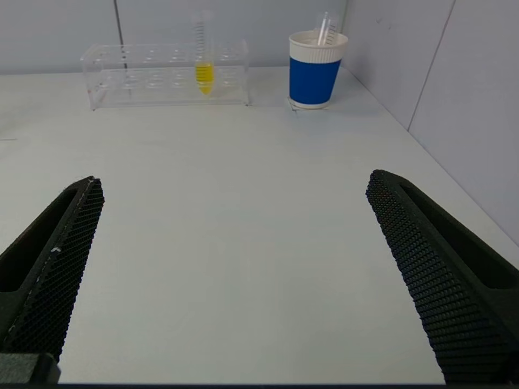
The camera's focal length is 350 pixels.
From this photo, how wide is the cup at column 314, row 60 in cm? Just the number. 6.3
